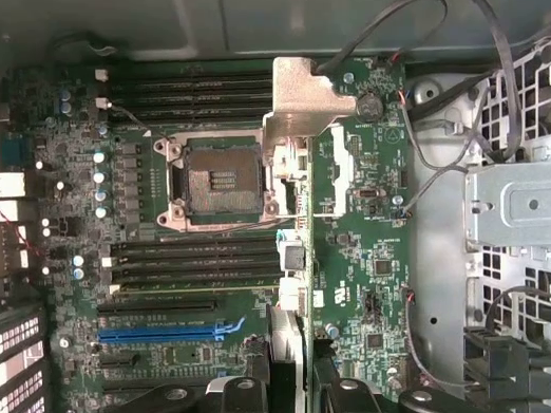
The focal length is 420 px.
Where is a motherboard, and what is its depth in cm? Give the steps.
Position in the image: (171, 237)
Edges: (32, 250), (407, 231)
Size in pixels = sqrt((407 - 32)^2 + (250 - 231)^2) = 375 px
Physical size: about 28.5 cm
Distance = focal length * physical size / size in pixels = 420 * 28.5 / 375 = 31.9 cm
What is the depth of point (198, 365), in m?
0.33
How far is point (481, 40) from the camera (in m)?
0.30
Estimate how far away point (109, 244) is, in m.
0.30
